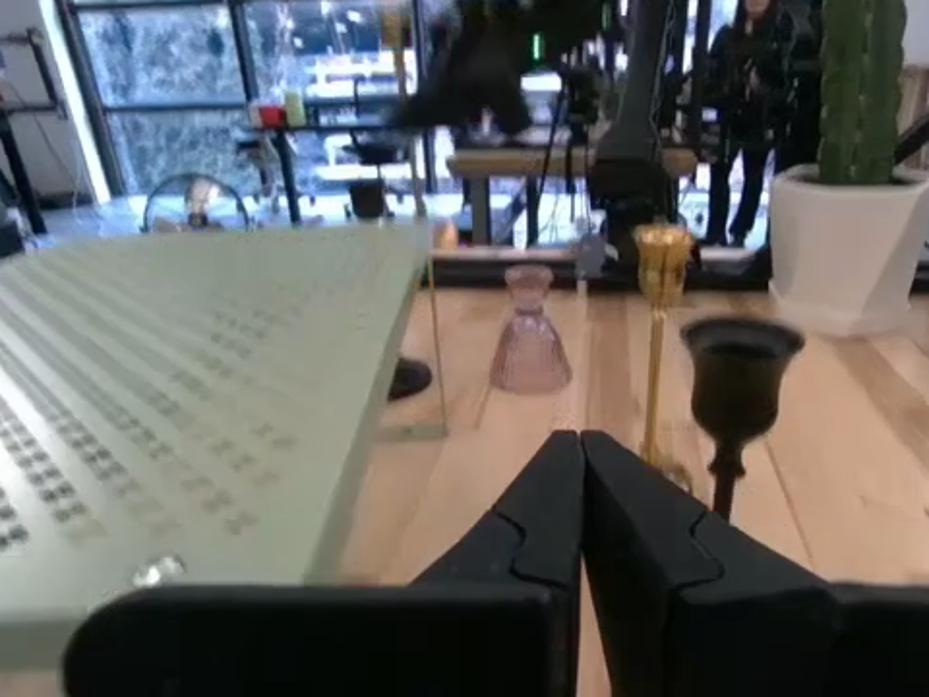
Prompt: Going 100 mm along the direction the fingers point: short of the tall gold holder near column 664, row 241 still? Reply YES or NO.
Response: YES

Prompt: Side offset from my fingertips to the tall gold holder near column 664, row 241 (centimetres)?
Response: Right by 6.4 cm

